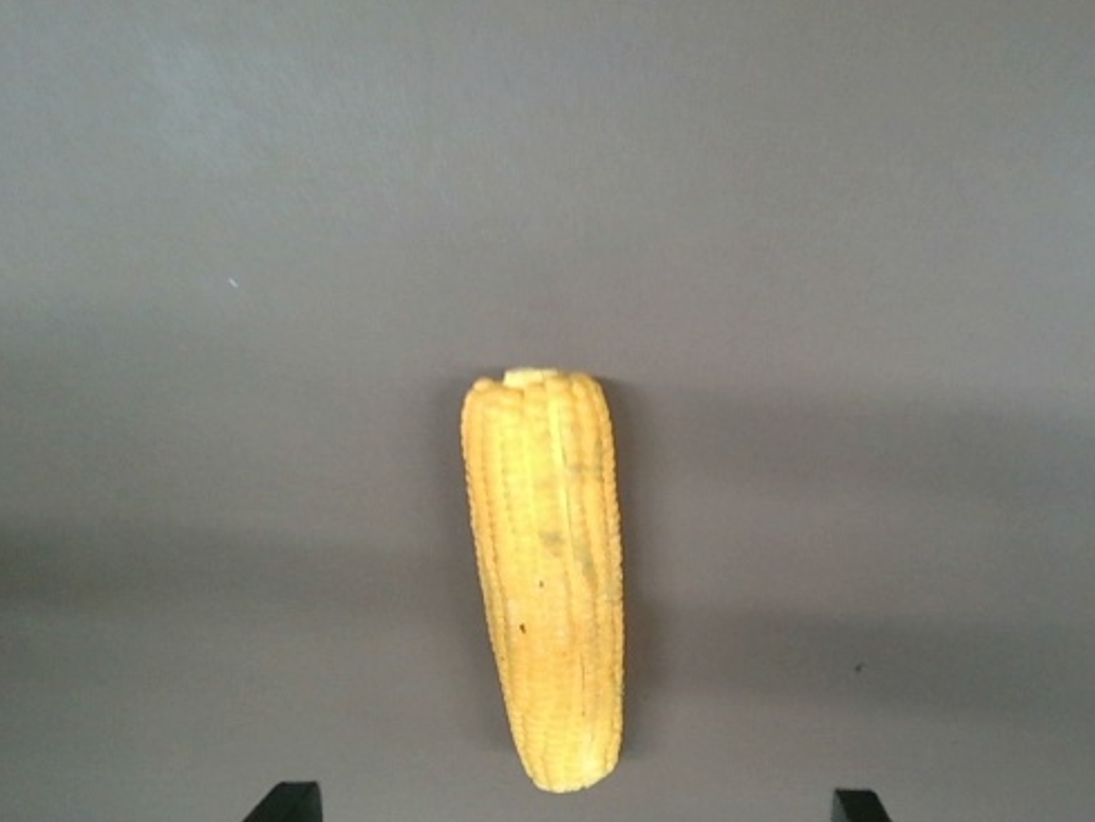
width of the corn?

About 4.9 cm, judging by the image.

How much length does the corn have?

It comes to about 15.6 cm.

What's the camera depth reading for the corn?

29.5 cm from the camera.

